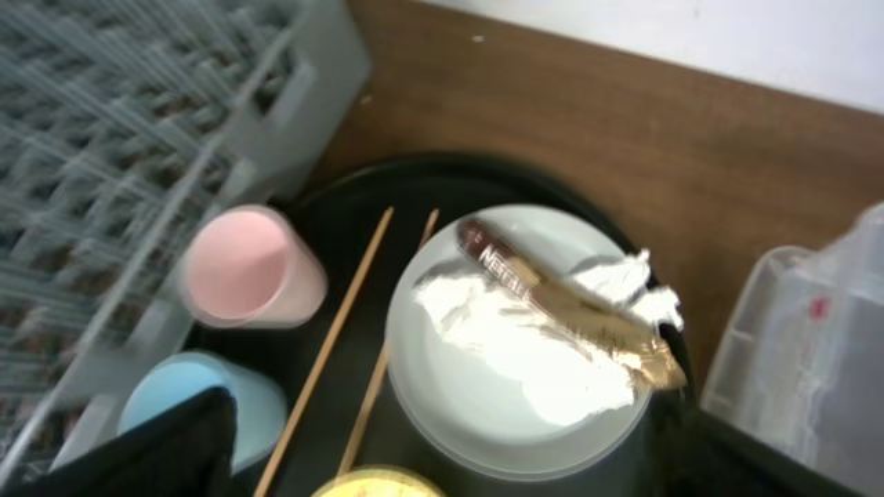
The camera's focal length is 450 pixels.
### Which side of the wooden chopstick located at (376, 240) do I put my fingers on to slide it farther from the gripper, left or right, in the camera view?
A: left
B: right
B: right

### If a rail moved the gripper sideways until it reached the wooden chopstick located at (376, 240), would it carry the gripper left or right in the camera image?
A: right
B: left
B: left

